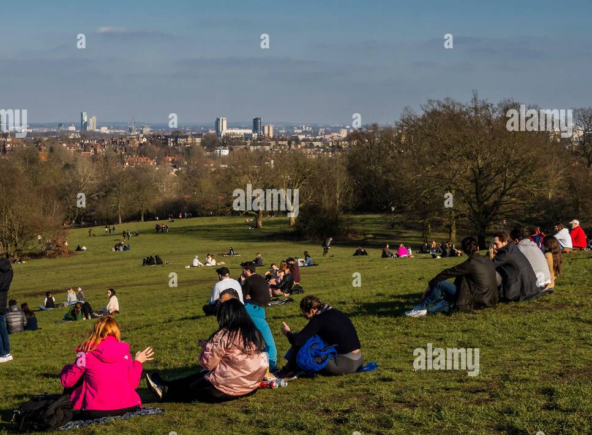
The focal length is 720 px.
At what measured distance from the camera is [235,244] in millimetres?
62087

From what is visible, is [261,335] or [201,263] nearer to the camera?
[261,335]

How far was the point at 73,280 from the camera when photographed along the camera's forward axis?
41.8m

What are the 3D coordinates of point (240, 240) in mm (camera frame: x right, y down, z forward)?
(-5087, 2126, 65881)

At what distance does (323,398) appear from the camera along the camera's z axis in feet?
31.4

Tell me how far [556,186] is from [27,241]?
43742 mm

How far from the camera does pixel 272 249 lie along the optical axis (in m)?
55.9

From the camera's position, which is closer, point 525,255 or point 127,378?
point 127,378

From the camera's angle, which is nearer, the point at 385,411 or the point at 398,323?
the point at 385,411

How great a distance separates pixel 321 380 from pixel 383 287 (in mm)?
9987

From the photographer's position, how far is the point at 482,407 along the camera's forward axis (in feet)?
28.4

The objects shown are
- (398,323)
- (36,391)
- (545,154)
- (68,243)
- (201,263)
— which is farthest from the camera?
(68,243)

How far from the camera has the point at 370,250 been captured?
173ft

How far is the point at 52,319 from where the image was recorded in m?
25.8

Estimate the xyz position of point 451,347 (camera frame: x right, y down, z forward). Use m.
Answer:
(2.59, 2.18, 12.16)

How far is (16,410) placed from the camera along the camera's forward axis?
896 cm

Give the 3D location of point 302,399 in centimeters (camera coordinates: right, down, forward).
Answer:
(9, 242, 962)

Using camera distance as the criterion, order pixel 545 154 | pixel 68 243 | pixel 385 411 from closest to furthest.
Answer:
pixel 385 411 → pixel 545 154 → pixel 68 243

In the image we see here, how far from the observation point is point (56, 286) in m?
39.5

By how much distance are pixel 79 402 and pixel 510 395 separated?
5415 millimetres

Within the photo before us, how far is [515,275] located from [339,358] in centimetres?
597

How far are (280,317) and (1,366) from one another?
6564 mm

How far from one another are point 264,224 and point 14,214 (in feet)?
92.3
